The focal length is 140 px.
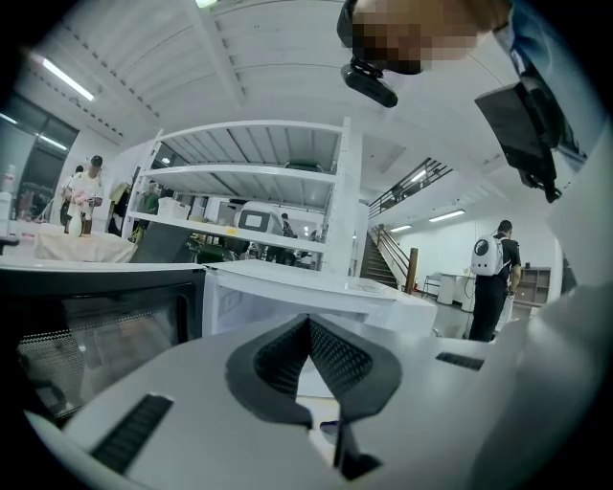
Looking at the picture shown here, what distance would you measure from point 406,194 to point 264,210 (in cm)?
509.2

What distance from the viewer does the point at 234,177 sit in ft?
3.216

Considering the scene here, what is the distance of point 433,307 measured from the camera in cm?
19.2

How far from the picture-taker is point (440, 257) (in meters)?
3.162

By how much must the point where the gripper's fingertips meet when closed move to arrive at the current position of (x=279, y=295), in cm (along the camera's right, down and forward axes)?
(-5.2, 2.8, 11.4)

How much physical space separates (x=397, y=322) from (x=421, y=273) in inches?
193.62

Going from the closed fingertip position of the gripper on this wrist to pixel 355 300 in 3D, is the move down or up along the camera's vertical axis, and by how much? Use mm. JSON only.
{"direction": "down", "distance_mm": 39}

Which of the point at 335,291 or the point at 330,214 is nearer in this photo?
the point at 335,291

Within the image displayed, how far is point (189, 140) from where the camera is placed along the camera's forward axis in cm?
100.0

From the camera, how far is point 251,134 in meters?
0.990

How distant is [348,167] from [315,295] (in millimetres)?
1385

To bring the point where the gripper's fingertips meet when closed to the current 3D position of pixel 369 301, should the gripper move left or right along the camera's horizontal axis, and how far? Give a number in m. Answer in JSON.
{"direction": "right", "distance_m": 0.096}

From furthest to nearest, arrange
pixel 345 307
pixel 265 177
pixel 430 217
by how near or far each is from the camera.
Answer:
pixel 430 217 → pixel 265 177 → pixel 345 307

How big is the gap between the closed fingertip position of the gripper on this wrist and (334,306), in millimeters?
128

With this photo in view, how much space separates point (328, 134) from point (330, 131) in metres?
0.089

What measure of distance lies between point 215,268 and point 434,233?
512.5cm

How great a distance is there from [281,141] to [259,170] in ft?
1.601

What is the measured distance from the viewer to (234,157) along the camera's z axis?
4.395 ft

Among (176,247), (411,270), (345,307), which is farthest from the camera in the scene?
(411,270)

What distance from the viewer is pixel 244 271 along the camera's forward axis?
250 millimetres

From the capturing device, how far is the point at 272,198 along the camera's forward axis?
1.359 meters

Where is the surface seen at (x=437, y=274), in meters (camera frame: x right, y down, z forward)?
(3.480, 0.782, 3.060)

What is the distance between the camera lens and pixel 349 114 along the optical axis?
1.362m

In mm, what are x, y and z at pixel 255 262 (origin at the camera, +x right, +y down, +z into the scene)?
(-157, 54, 426)

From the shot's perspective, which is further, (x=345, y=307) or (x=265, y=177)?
(x=265, y=177)

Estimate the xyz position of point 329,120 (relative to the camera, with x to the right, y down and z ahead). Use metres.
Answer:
(0.267, -1.501, 1.409)

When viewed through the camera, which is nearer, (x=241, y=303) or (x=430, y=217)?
(x=241, y=303)
